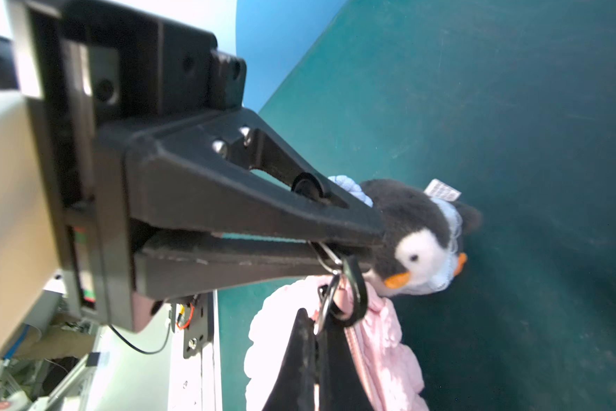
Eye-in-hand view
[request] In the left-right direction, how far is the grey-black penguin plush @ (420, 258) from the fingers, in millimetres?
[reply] 57 mm right
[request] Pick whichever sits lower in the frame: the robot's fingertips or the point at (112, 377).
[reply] The point at (112, 377)
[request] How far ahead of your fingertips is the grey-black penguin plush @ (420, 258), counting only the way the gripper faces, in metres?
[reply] Around 0.030 m
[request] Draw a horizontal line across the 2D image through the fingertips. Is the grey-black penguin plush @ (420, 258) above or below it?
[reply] Above
